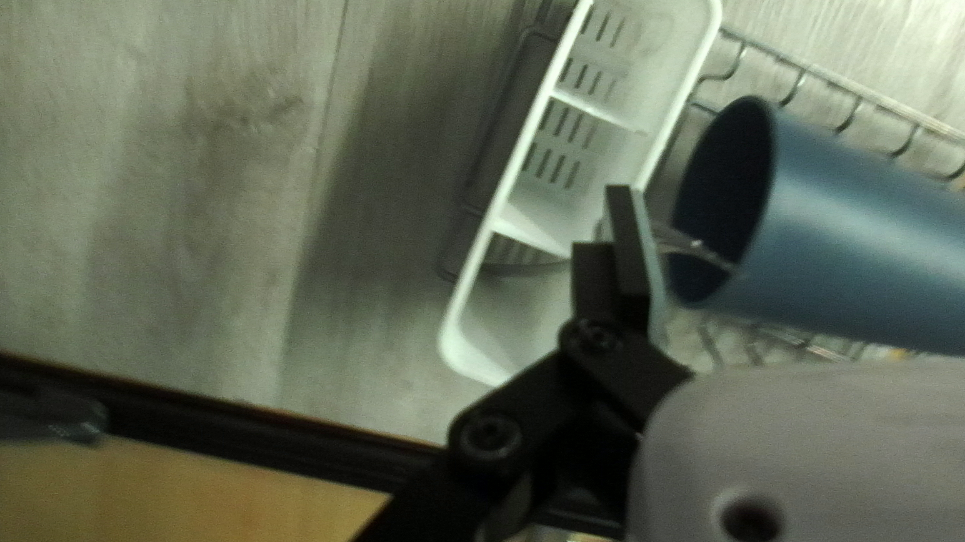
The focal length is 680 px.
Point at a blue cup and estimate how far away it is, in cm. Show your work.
Position in the image: (877, 258)
Endpoints: (847, 337), (882, 157)
Apparent span = sqrt((882 - 847)**2 + (337 - 157)**2) = 183 px
True span ~ 7.6 cm
Depth = focal length * true span / apparent span = 680 * 7.6 / 183 = 28.2 cm
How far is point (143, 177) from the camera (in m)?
0.33
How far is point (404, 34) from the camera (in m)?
0.32
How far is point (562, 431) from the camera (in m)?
0.10
